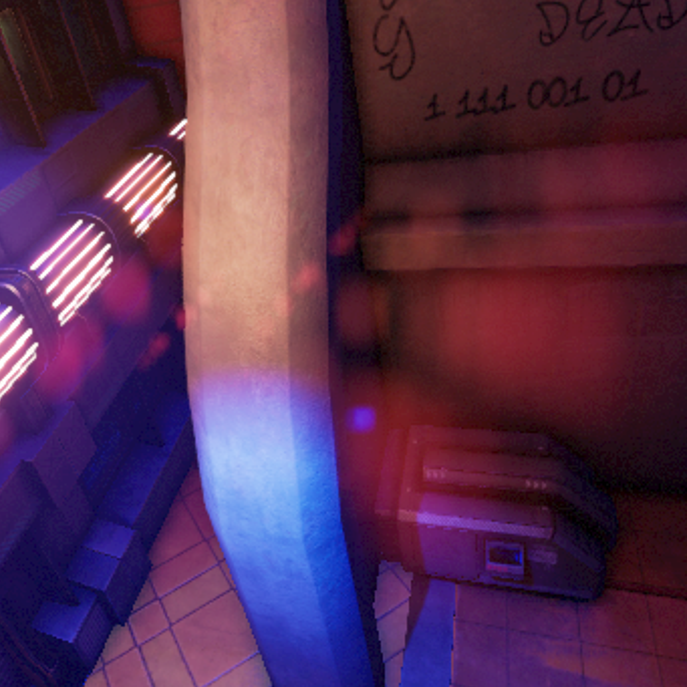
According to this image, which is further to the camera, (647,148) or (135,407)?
(135,407)

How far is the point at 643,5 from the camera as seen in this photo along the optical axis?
5911mm

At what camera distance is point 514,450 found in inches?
315

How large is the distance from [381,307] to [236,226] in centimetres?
351

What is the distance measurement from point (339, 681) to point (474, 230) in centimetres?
454

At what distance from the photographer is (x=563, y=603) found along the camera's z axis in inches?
310

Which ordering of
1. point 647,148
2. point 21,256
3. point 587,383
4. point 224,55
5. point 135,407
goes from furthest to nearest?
1. point 135,407
2. point 587,383
3. point 647,148
4. point 21,256
5. point 224,55

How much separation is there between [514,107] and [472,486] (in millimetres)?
4028

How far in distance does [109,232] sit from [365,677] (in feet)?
16.9

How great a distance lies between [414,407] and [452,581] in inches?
82.7

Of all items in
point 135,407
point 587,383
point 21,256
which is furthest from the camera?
point 135,407

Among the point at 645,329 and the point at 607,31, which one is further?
the point at 645,329

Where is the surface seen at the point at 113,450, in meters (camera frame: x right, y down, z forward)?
(-3.38, 1.54, 9.09)

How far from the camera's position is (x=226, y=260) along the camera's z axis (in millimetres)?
4637

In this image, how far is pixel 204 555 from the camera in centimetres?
871

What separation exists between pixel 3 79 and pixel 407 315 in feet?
17.8

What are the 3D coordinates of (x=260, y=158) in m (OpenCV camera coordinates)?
(-0.62, -1.36, 4.58)

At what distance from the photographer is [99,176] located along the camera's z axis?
7332mm

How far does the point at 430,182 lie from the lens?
23.1 feet

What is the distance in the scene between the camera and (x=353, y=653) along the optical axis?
624 cm

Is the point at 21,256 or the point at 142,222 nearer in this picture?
the point at 21,256

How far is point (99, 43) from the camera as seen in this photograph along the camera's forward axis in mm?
8196

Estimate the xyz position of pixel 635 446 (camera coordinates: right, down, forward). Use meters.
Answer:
(3.39, 1.18, 8.53)
